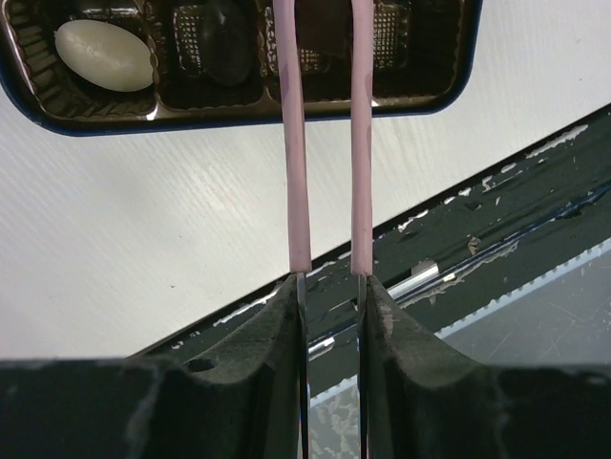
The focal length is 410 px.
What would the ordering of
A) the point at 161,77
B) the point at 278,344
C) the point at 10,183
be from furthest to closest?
the point at 10,183 → the point at 161,77 → the point at 278,344

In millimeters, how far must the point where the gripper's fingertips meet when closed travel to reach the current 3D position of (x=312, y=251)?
131

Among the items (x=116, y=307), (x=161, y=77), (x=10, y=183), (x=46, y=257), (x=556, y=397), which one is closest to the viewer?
(x=556, y=397)

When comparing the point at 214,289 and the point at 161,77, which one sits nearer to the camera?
the point at 161,77

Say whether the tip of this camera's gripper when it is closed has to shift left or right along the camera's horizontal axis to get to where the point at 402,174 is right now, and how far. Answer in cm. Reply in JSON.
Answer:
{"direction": "right", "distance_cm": 5.2}

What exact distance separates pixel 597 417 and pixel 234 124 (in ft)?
0.538

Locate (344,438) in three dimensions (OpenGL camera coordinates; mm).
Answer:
(37, -197, -385)

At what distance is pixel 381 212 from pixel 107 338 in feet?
0.662

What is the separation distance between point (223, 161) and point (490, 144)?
6.69 inches

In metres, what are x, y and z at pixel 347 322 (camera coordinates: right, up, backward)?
(0.032, -0.071, -0.313)

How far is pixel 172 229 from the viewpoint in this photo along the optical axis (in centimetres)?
25.3

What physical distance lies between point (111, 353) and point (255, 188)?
0.512 ft

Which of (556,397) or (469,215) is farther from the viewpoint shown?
(469,215)

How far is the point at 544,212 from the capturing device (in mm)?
297

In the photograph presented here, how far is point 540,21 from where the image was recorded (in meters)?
0.228

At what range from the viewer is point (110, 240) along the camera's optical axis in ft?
0.820

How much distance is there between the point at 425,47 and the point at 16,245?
0.245m

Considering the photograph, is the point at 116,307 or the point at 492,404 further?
the point at 116,307

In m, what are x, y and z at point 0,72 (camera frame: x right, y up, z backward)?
(-0.106, 0.055, -0.151)

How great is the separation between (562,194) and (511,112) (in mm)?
87

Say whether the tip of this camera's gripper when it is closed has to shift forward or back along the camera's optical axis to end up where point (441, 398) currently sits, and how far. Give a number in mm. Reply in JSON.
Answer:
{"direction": "back", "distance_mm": 107}

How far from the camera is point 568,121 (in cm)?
26.4

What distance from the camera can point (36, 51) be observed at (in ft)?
0.536

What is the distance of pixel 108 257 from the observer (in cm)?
25.5

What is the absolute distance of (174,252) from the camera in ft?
0.857

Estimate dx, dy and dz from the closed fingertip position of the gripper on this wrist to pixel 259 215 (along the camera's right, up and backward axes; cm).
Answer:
(-3.8, 2.8, -11.0)

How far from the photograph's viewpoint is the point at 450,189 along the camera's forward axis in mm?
275
